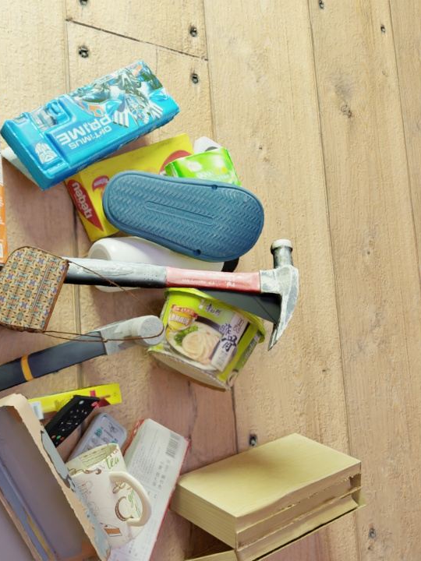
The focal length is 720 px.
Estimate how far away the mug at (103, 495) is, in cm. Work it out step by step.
Edges: (87, 451), (136, 536)
Actual span parallel to the image plane ≈ 11.0 cm
Span in pixels = √((136 − 87)² + (536 − 451)²) = 98 px
Distance from the camera = focal length × actual span ÷ span in pixels = 720 × 11.0 ÷ 98 = 80.8 cm
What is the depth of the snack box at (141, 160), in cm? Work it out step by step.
Edges: (73, 204), (193, 151)
Actual span parallel to the image plane ≈ 17.7 cm
Span in pixels = √((193 − 73)² + (204 − 151)²) = 131 px
Distance from the camera = focal length × actual span ÷ span in pixels = 720 × 17.7 ÷ 131 = 97.3 cm
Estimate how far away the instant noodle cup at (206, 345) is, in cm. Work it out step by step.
Edges: (165, 292), (264, 336)
Actual span parallel to the image plane ≈ 14.3 cm
Span in pixels = √((264 − 165)² + (336 − 292)²) = 108 px
Distance from the camera = focal length × actual span ÷ span in pixels = 720 × 14.3 ÷ 108 = 95.3 cm
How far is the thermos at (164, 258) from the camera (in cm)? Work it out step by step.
Edges: (96, 287), (222, 262)
Actual span parallel to the image plane ≈ 17.4 cm
Span in pixels = √((222 − 96)² + (287 − 262)²) = 128 px
Distance from the camera = focal length × actual span ÷ span in pixels = 720 × 17.4 ÷ 128 = 97.9 cm
